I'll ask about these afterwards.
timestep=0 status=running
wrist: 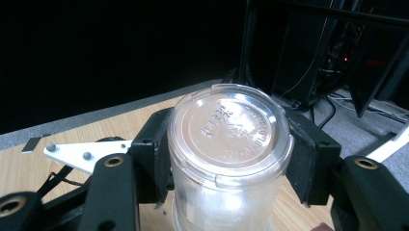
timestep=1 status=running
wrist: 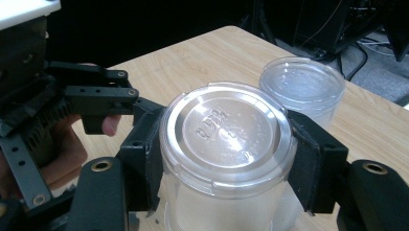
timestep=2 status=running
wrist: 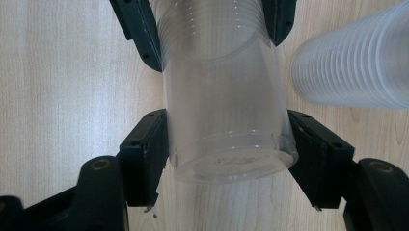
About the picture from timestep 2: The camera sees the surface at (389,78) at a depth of 125 millimeters.
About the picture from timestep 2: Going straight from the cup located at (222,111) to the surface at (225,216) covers 180 millimeters.
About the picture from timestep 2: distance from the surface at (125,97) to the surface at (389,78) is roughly 193 millimeters
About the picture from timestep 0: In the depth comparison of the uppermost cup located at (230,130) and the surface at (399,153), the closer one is the uppermost cup located at (230,130).
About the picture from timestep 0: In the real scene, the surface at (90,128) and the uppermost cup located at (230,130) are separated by 529 millimeters, point to point.
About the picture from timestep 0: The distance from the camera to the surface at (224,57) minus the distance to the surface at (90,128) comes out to 923 millimeters.
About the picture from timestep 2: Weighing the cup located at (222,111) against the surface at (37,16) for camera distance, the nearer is the cup located at (222,111).
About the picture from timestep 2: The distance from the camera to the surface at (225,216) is 217 millimeters.
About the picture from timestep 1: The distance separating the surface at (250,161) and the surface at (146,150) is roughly 34 millimeters.
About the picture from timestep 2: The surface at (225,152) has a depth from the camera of 68 millimeters.
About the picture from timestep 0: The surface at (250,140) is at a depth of 78 millimeters.
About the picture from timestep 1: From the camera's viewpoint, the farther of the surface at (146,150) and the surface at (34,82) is the surface at (34,82).
